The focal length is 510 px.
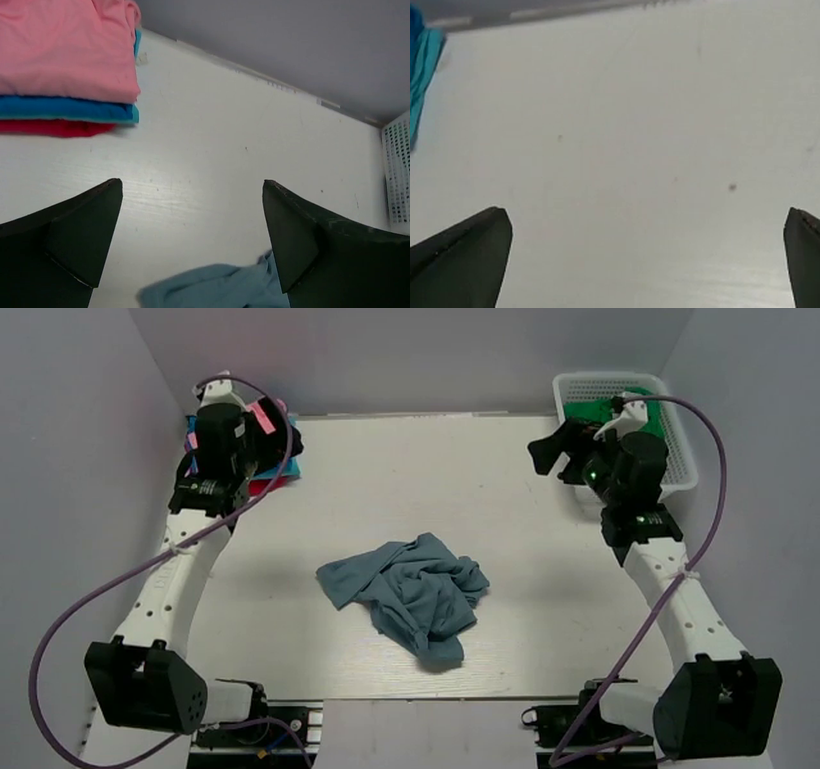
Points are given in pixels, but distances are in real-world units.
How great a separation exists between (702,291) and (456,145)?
0.368 m

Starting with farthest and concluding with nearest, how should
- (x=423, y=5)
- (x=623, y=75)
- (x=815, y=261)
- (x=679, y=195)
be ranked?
(x=423, y=5)
(x=623, y=75)
(x=679, y=195)
(x=815, y=261)

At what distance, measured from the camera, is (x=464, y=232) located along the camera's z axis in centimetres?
12.3

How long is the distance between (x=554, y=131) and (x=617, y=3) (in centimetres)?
18.9

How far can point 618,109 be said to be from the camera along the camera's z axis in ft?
1.786

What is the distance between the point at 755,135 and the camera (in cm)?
45.3

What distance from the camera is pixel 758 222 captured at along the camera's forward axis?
16.33 inches

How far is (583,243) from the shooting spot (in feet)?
1.599

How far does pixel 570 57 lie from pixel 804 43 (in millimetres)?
275

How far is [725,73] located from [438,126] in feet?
1.235

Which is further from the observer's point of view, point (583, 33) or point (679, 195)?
point (583, 33)

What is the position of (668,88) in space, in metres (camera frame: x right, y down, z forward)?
(0.056, -0.067, 0.526)

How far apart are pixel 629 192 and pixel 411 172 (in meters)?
0.311

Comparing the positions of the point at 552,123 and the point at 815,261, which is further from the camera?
the point at 552,123

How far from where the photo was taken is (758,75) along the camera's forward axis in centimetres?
48.3

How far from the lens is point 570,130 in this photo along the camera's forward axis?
564 mm

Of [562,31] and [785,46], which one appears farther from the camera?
[562,31]

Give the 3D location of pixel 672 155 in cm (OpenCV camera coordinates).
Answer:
(5.5, 0.1, 48.6)

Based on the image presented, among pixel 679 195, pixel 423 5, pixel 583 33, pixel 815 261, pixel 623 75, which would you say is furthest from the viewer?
pixel 423 5

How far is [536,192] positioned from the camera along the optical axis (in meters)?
0.545

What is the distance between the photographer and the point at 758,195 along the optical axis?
1.395ft

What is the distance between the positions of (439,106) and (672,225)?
1.275 feet

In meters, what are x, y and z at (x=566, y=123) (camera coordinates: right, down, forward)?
(-0.052, -0.033, 0.571)
